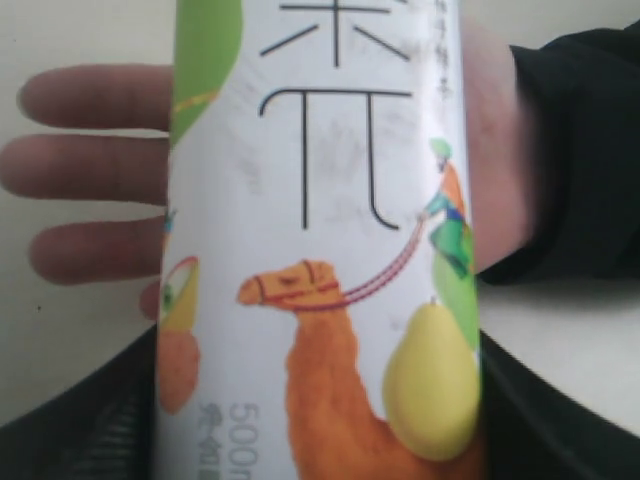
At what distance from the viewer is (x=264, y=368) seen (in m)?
0.076

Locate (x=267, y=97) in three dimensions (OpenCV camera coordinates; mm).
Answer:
(-9, -20, 84)

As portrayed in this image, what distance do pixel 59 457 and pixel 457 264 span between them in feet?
0.213

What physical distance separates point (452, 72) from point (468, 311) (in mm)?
45

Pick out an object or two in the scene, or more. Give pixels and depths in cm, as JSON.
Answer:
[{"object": "bottle", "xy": [320, 250], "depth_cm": 7.9}]

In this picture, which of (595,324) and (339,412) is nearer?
(339,412)

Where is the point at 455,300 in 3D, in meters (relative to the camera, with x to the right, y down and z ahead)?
(0.023, 0.014, 0.084)

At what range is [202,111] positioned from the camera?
8.6cm

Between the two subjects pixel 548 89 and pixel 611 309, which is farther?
pixel 611 309

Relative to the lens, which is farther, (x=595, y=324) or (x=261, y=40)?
(x=595, y=324)

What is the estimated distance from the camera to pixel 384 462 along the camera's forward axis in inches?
2.97

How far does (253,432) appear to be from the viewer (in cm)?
7.5

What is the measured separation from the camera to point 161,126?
0.496 ft

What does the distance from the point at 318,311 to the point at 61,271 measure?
95 millimetres

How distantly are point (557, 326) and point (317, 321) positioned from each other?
195mm

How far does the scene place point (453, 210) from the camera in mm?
87

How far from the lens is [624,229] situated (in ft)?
0.555

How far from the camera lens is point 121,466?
75 millimetres
